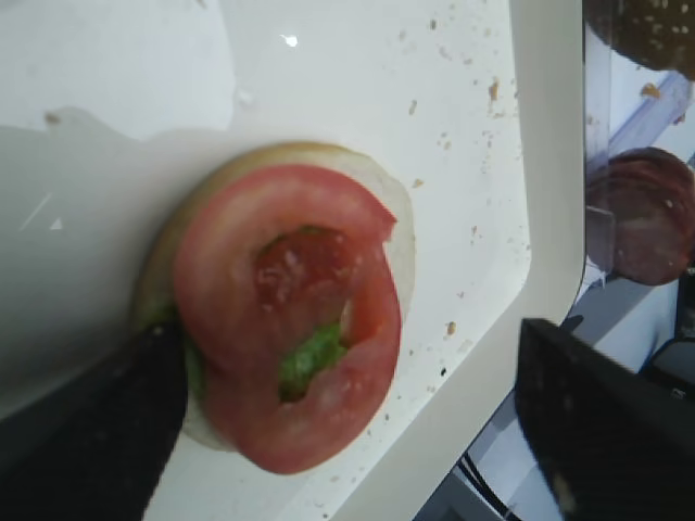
How much farther into the scene does the surface at (369,140) lie than the surface at (27,340)?
[a] 0.10 meters
[b] 0.05 meters
b
From the camera, how far is the surface at (117,417)?
[a] 0.09 meters
[b] 0.92 meters
[c] 0.20 meters
[d] 0.42 meters
a
What is the distance between the camera and the surface at (186,347)?
[a] 0.34 meters
[b] 0.21 meters
[c] 0.56 meters
[d] 0.12 meters
d
Quick one: how much further out is the surface at (379,154) than the surface at (299,84)?
[a] 0.03 meters
[b] 0.08 meters
[c] 0.05 meters
[d] 0.02 meters
a
Along the viewing direction, how far away is the surface at (590,189)?
[a] 0.46 meters
[b] 0.24 meters
[c] 0.87 meters
b
